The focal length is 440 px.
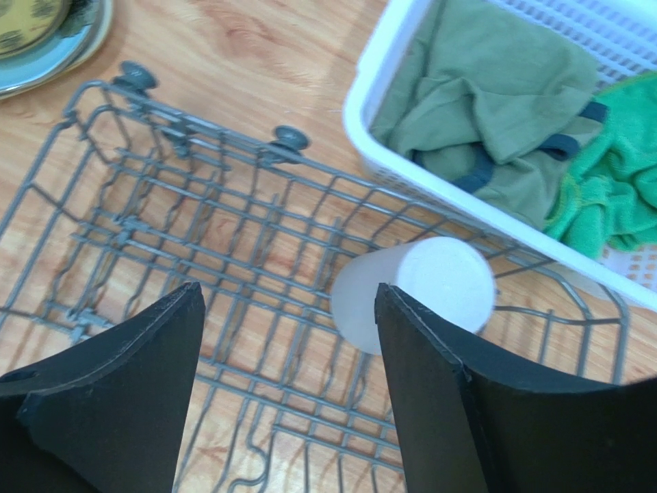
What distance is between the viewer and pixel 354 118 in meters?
0.32

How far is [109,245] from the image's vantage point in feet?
1.18

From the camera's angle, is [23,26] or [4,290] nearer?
[4,290]

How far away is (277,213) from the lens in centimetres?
40.0

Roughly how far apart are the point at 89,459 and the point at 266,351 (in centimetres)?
30.6

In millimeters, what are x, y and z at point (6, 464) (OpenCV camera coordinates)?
(-40, 27, 52)

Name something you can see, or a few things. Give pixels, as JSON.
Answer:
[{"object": "tall beige cup", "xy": [415, 292]}]

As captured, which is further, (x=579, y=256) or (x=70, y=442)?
(x=579, y=256)

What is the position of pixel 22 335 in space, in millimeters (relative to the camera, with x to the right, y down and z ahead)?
(-243, 71, 330)

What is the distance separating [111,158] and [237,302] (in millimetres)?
172

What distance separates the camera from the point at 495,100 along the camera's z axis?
0.41 metres

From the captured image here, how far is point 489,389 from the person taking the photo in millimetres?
68

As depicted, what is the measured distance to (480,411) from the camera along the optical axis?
0.235 feet

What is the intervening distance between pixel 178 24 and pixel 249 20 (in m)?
0.07

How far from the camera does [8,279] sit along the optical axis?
1.103ft

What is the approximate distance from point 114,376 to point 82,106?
390 millimetres

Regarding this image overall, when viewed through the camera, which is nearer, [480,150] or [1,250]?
[1,250]

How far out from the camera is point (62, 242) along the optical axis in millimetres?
353
